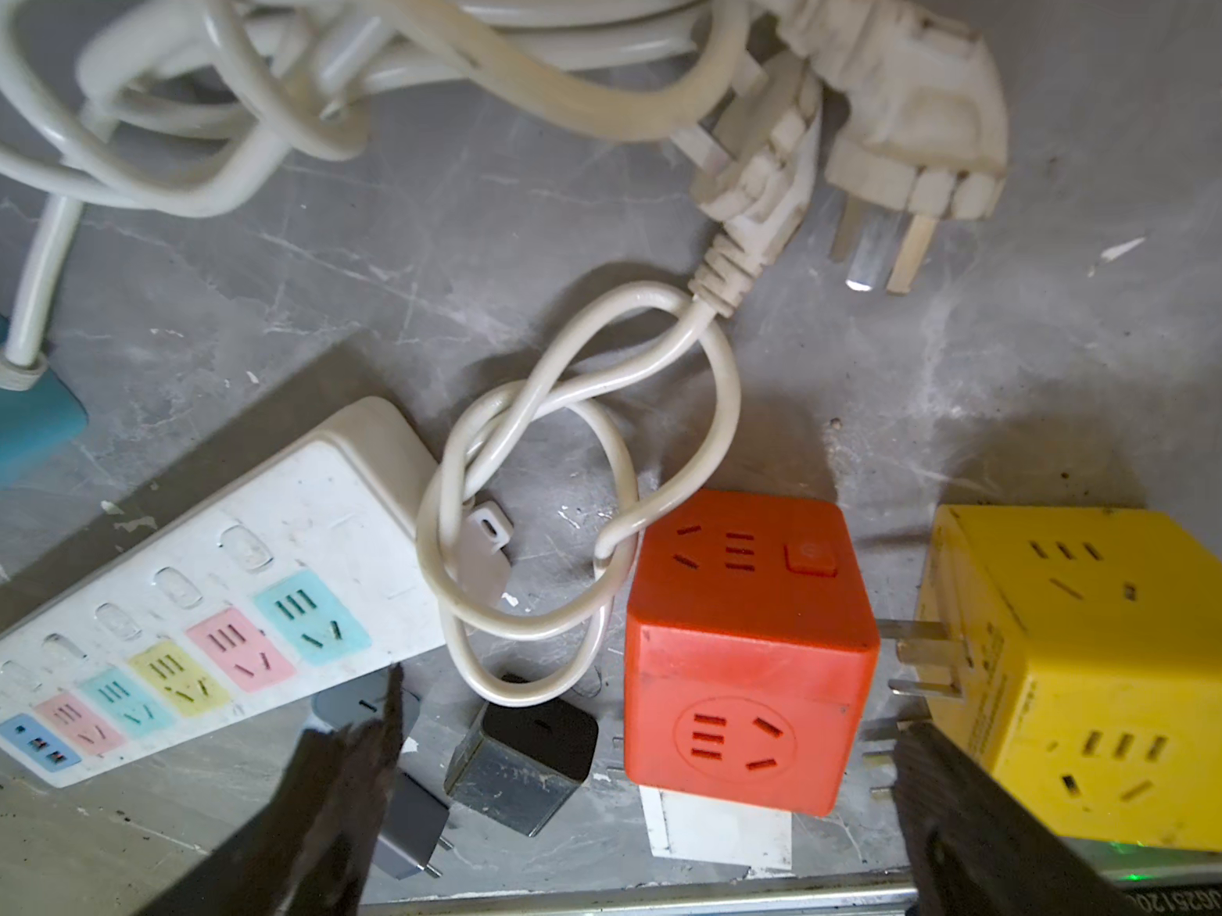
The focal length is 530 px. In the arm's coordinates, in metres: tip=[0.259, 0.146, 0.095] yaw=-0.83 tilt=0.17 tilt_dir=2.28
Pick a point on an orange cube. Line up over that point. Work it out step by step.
Orange cube: at (747, 652)
Where the gripper would land: (662, 596)
Offset right in the picture ≈ 0.021 m
Offset up in the picture ≈ -0.007 m
Picture right, in the arm's axes = (cos(yaw), sin(yaw)) = (cos(-0.83), sin(-0.83)) = (0.675, -0.738)
Picture up, in the arm's axes = (-sin(yaw), cos(yaw)) = (0.738, 0.675)
Move = offset right * picture right + offset up * picture up = 0.021 * (0.675, -0.738) + (-0.007) * (0.738, 0.675) = (0.009, -0.020) m
Target = tip + move = (0.259, 0.146) + (0.009, -0.020) = (0.268, 0.126) m
Distance to move = sqrt(0.009^2 + (-0.020)^2) = 0.022 m
Lined up before moving (within 0.02 m)? 0.022 >= 0.02, so no
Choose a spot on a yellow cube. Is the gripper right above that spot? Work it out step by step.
Yellow cube: at (1137, 676)
Where the gripper would land: (662, 596)
Offset right in the picture ≈ 0.100 m
Offset up in the picture ≈ 0.000 m
Picture right, in the arm's axes = (cos(yaw), sin(yaw)) = (cos(-0.83), sin(-0.83)) = (0.675, -0.738)
Picture up, in the arm's axes = (-sin(yaw), cos(yaw)) = (0.738, 0.675)
Move = offset right * picture right + offset up * picture up = 0.100 * (0.675, -0.738) + 0.000 * (0.738, 0.675) = (0.068, -0.074) m
Target = tip + move = (0.259, 0.146) + (0.068, -0.074) = (0.327, 0.072) m
Distance to move = sqrt(0.068^2 + (-0.074)^2) = 0.100 m
Lined up (within 0.02 m)? 0.100 >= 0.02, so no
